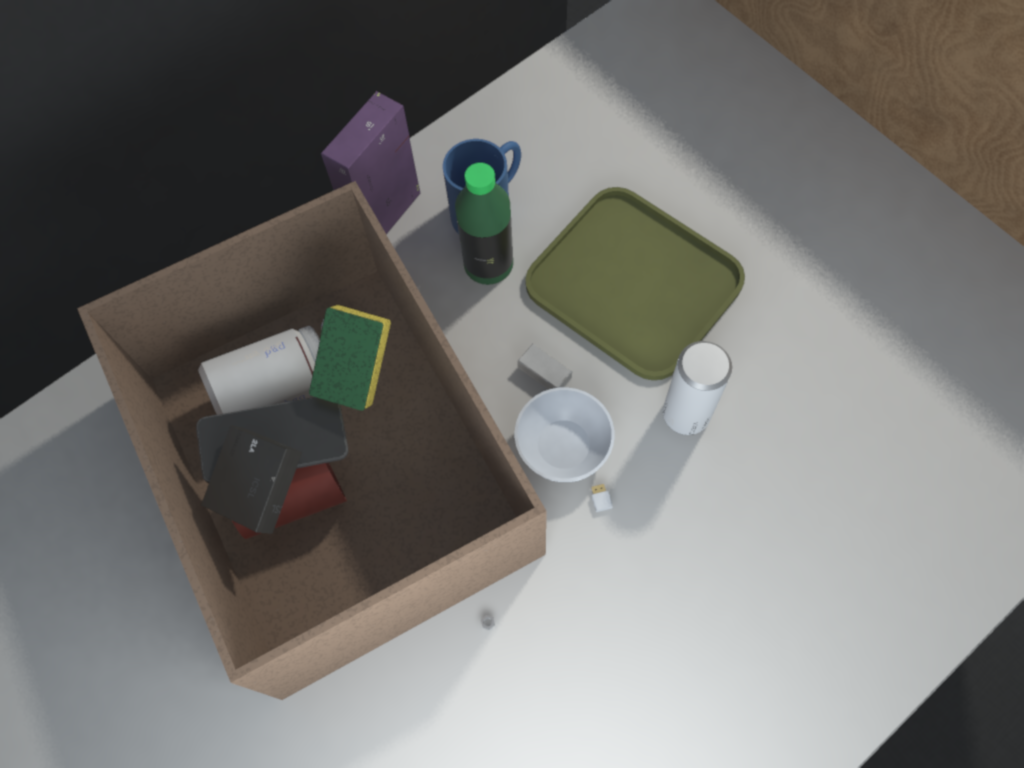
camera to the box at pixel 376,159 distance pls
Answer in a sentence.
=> Looking through the camera, the box at pixel 376,159 is about 102.9 centimetres away.
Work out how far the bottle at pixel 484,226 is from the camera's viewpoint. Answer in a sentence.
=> The range from the camera to the bottle at pixel 484,226 is 100.2 centimetres.
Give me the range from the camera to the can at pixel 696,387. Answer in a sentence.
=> The can at pixel 696,387 appears at a camera distance of 91.6 centimetres.
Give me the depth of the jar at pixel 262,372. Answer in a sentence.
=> The jar at pixel 262,372 appears at a camera distance of 98.5 centimetres.
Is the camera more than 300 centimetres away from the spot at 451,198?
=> no
